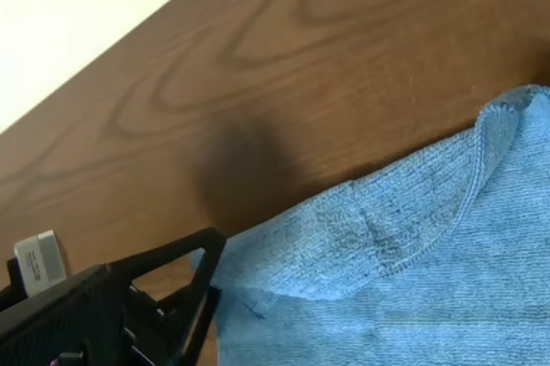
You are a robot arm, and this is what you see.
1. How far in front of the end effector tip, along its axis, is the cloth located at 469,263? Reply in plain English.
The cloth located at 469,263: 150 mm.
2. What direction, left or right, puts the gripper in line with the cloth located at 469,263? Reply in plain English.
It's right for the cloth located at 469,263.
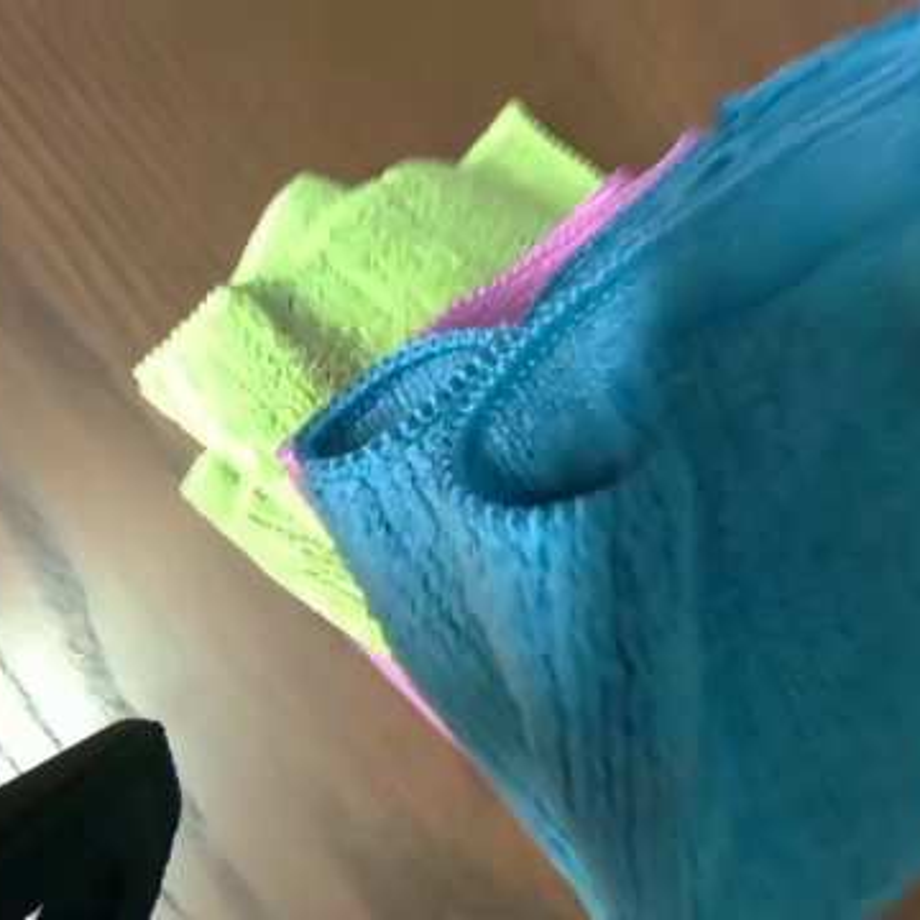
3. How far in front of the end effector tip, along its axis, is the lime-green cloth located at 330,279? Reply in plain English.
The lime-green cloth located at 330,279: 128 mm.
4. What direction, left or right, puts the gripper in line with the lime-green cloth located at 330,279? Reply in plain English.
It's left for the lime-green cloth located at 330,279.
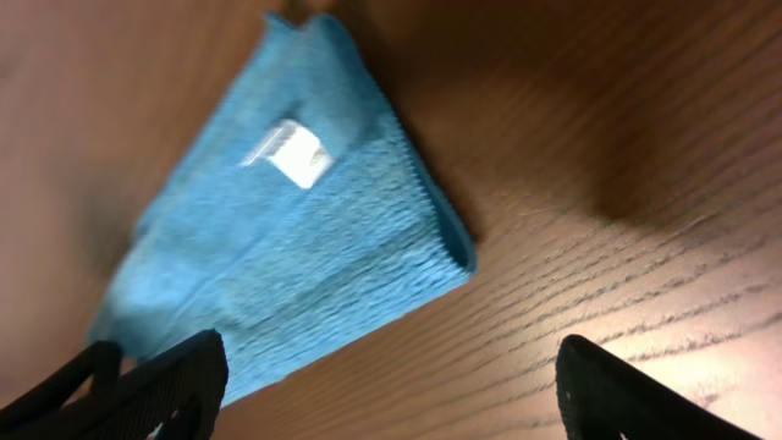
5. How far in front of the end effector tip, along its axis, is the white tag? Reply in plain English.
The white tag: 84 mm.
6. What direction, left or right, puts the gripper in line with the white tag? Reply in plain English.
It's left for the white tag.
